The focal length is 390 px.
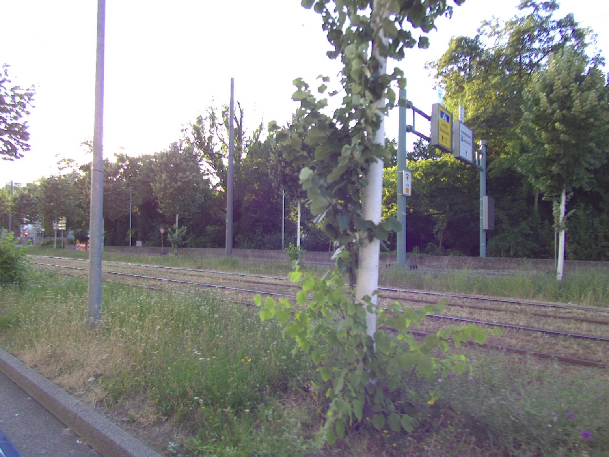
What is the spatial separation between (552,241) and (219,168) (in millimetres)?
27313

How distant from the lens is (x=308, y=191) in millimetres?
17289

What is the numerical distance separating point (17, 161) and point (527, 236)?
2562 cm

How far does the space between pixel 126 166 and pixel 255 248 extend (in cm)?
2727

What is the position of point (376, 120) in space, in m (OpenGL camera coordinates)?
(0.51, 0.76, -2.84)

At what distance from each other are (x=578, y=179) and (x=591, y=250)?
1155cm

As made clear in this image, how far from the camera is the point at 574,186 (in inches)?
442

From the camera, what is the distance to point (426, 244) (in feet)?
98.5

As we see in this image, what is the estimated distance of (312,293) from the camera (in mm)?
10206

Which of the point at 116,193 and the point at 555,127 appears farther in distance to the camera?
the point at 116,193

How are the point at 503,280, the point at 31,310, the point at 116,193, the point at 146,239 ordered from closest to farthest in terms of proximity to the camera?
the point at 31,310, the point at 503,280, the point at 116,193, the point at 146,239

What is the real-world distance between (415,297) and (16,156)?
1055cm

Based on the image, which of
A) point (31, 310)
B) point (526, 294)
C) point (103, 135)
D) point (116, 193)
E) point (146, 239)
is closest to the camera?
point (103, 135)

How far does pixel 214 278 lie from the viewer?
541 inches

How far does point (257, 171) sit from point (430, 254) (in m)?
16.7

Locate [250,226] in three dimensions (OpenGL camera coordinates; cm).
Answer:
(-508, 19, -3713)

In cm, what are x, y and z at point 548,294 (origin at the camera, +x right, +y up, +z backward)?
(628, -165, -1023)

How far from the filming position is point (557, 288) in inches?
385

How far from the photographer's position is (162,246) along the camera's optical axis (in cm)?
4644

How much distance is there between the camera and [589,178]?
1137cm

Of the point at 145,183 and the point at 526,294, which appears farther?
the point at 145,183

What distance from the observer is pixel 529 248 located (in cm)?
2298
